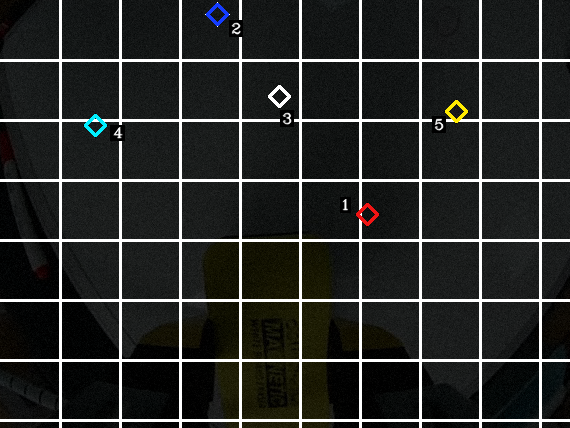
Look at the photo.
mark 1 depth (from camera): 0.170m
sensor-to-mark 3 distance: 0.167m
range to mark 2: 0.164m
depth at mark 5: 0.170m
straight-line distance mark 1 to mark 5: 0.104m
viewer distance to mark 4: 0.164m
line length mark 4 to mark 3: 0.133m
